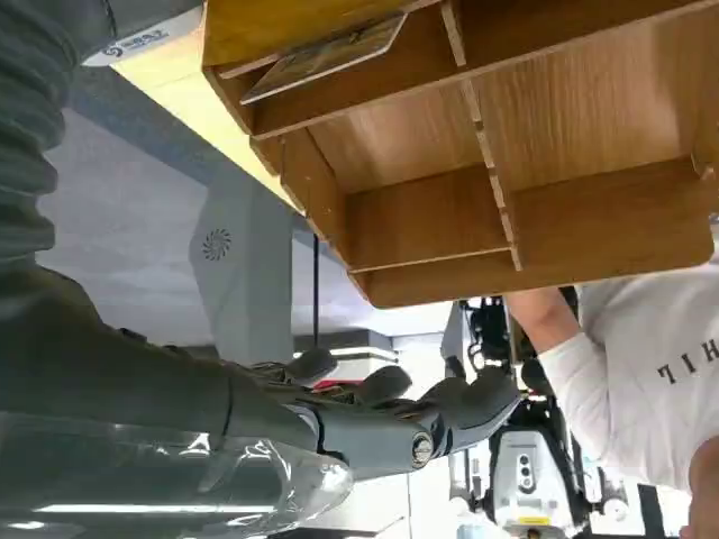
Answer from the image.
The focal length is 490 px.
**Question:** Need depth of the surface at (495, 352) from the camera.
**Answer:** The depth is 204.2 centimeters.

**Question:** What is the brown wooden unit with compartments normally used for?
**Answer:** It is normally used for storing or sorting items in separate sections.

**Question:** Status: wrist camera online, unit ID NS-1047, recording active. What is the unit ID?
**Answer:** NS-1047

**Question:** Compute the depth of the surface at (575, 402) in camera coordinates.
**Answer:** Close to 85.5 centimeters.

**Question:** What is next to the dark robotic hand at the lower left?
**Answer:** A clear, shiny plastic-like object is next to the robotic hand.

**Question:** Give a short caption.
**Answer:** A dark robotic hand near a wooden compartment unit, with a person in a white top close by.

